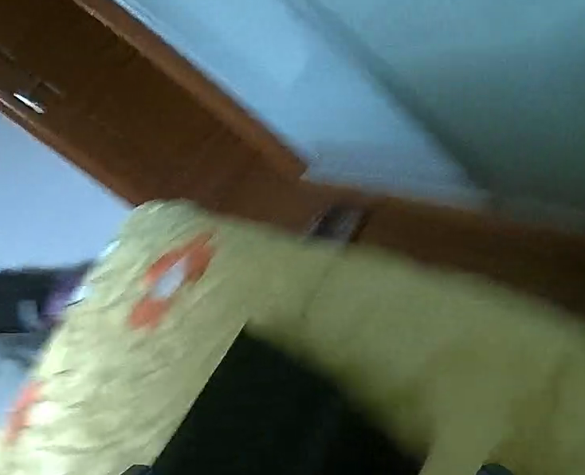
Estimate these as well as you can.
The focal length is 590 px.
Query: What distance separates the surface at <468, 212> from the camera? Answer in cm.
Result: 102.7 centimeters.
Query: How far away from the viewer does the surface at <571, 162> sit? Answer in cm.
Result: 63.2 centimeters.
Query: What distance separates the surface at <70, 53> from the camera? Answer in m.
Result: 2.295 meters.
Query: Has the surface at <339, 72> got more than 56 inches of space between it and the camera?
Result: No.
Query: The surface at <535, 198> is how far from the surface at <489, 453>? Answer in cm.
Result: 70.3 centimeters.
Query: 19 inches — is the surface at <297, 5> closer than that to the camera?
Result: No.
